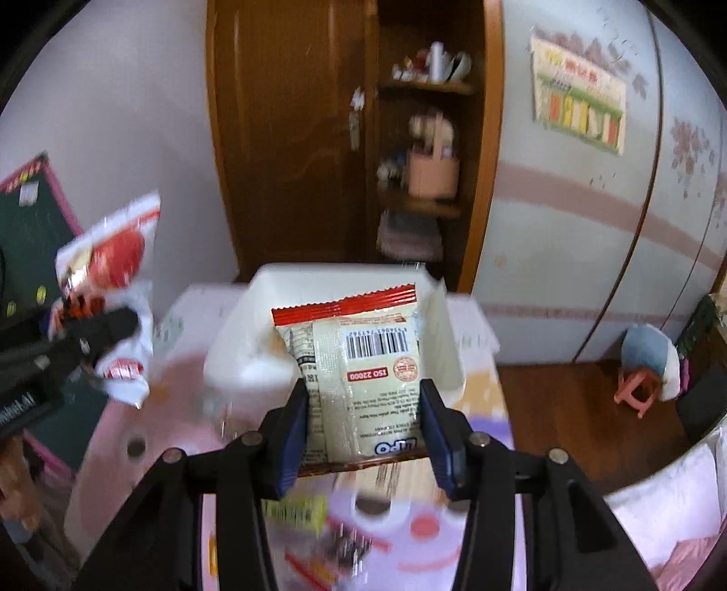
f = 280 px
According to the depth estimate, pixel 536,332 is 105.8 centimeters from the camera.
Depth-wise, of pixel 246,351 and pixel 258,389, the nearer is pixel 258,389.
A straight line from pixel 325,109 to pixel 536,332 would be 143.8 centimeters long.
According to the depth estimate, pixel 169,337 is 45.3 centimeters from the camera.
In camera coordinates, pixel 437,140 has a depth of 76.1 centimeters.
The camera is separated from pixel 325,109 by 107.7 centimeters.
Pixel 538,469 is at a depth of 6.2 centimeters.
